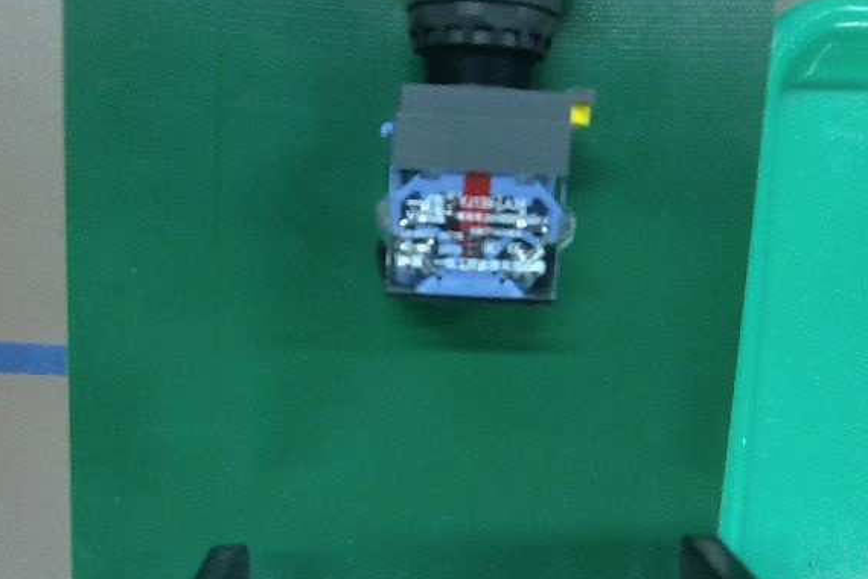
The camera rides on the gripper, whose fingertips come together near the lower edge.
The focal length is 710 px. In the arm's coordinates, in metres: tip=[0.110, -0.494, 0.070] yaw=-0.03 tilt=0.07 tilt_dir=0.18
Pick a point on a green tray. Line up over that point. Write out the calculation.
Green tray: pixel (809, 470)
Going straight down, the gripper lands at: (456, 543)
Offset right in the picture ~ 0.129 m
Offset up in the picture ~ -0.010 m, after correcting for the viewing angle (in raw pixels, the point is above the landing spot)
Picture right, in the arm's axes = (cos(yaw), sin(yaw)) = (cos(-0.03), sin(-0.03)) = (1.000, -0.030)
Picture up, in the arm's axes = (-sin(yaw), cos(yaw)) = (0.030, 1.000)
Move = offset right * picture right + offset up * picture up = 0.129 * (1.000, -0.030) + (-0.010) * (0.030, 1.000) = (0.129, -0.014) m
Goal = tip + move = (0.110, -0.494) + (0.129, -0.014) = (0.239, -0.508) m
Length of the move = sqrt(0.129**2 + (-0.014)**2) = 0.130 m
Lined up before the move (within 0.02 m)? 0.130 >= 0.02, so no
